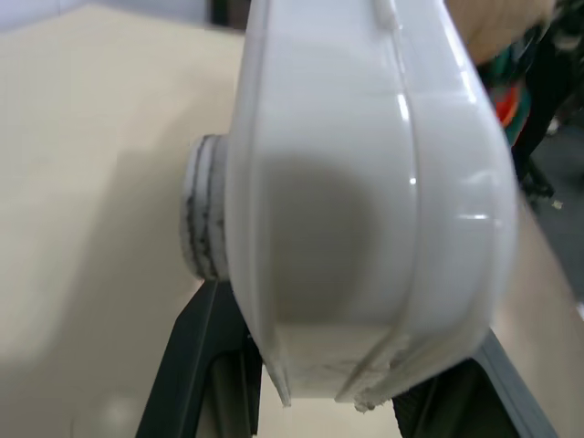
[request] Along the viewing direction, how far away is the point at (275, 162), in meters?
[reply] 0.056 m
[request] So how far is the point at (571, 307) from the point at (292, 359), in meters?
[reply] 0.307 m
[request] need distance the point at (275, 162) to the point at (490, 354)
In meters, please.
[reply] 0.050 m
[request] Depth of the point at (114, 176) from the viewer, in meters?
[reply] 0.302 m
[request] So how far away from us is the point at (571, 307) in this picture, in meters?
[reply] 0.275 m
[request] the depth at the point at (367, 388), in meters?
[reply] 0.068 m
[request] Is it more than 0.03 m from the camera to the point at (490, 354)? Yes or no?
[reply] yes
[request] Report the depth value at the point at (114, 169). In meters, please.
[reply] 0.309 m
